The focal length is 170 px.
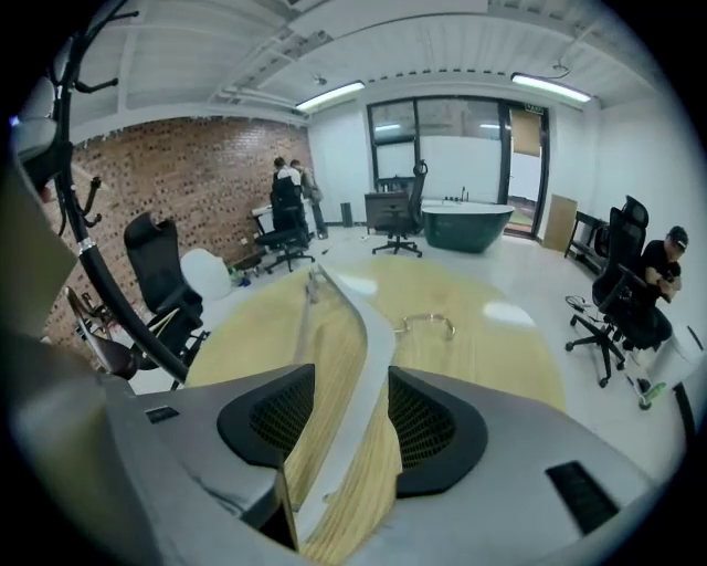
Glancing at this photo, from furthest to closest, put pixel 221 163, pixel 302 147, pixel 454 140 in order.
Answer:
pixel 302 147 > pixel 454 140 > pixel 221 163

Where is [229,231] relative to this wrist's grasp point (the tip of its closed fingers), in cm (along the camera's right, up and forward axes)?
(-243.9, 109.9, 286.8)

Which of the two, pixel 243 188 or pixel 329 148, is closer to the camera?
pixel 243 188

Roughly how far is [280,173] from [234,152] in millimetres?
1438

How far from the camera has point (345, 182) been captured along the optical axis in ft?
15.652

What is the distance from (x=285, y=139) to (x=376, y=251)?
4.178 metres

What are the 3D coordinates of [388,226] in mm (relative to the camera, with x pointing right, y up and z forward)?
(675, 946, 2709)

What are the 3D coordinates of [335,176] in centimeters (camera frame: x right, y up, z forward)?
(-40.1, 333.4, 477.8)

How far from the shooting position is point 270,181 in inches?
142.61

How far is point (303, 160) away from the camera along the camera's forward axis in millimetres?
4499

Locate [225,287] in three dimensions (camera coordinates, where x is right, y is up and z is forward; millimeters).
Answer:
(-1905, -88, 2294)

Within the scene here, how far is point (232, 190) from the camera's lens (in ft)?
9.291

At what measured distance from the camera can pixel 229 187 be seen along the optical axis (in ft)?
9.013

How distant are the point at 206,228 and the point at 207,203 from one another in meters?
0.463

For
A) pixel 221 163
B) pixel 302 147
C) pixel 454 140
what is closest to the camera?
pixel 221 163

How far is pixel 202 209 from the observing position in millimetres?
2386

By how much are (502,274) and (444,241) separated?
1.158m

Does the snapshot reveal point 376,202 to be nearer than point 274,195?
No

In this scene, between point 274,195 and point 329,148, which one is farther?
point 329,148

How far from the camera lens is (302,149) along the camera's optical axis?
14.235 feet

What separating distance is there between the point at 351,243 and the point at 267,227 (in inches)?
68.21

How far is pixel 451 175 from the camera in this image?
3.487m

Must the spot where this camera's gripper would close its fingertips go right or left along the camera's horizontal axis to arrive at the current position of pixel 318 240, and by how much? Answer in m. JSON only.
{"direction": "left", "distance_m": 0.731}

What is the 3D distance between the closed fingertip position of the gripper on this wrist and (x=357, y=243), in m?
3.530

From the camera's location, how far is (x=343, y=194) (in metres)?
5.001

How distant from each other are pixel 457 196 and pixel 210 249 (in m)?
5.856
